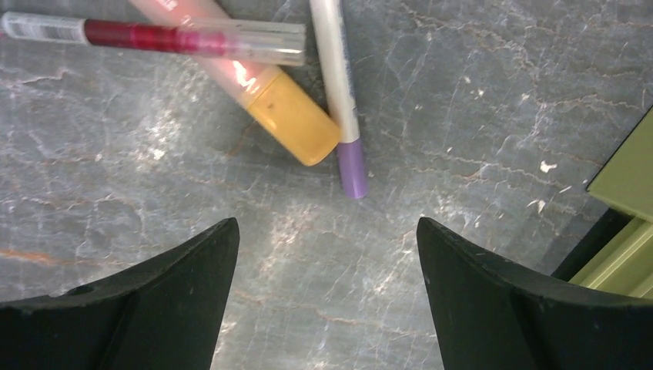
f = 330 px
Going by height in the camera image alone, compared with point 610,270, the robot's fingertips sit higher.
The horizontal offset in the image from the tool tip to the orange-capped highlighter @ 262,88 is 1.1 inches left.
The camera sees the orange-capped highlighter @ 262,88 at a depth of 5.5 inches.
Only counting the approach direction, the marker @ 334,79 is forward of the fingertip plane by 2.1 inches.
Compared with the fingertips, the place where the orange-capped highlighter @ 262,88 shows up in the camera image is higher.
